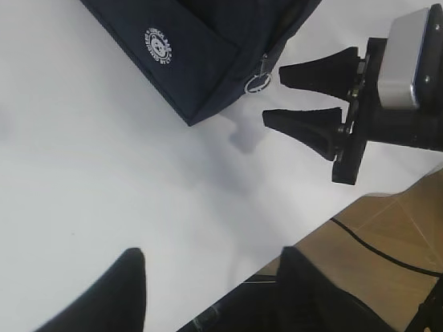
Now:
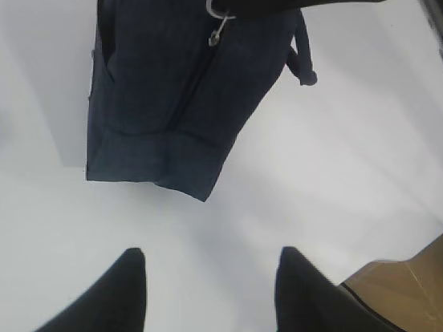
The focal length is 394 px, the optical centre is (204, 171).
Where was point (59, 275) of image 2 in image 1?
[65, 218]
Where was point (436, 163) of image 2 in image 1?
hidden
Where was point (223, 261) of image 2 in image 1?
[220, 201]
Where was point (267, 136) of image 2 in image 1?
hidden
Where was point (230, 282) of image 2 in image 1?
[228, 220]
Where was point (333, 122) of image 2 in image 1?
hidden
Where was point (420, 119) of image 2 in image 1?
hidden
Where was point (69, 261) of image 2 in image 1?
[73, 206]
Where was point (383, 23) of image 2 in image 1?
out of view
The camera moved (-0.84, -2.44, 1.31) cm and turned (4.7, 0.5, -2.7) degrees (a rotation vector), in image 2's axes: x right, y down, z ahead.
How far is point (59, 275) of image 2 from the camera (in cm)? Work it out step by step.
In image 1: (65, 218)
Lens distortion: small
With the camera's turn undone = (65, 218) rotated by (-4.7, -0.5, 2.7) degrees = (56, 245)
Disparity in y = 245 - 275 = -30 px
Pixels from centre = 245 - 171 = 74 px
Depth = (focal length * move down - pixels from centre * move ahead) / disparity = (394 * (-2.44) - 74 * 1.31) / (-30) = (-961.36 - 96.94) / (-30) = -1058.3 / (-30) = 35.3 cm
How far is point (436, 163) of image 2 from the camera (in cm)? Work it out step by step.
In image 1: hidden, so can't triangulate
Depth ≈ 52.0 cm
